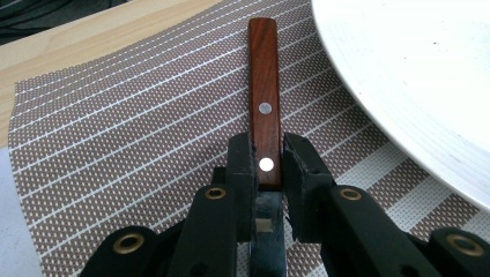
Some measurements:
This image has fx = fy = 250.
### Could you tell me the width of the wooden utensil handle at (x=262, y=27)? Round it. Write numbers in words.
One centimetre

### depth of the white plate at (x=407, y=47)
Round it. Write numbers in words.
Fourteen centimetres

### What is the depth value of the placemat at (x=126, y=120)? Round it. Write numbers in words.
Twelve centimetres

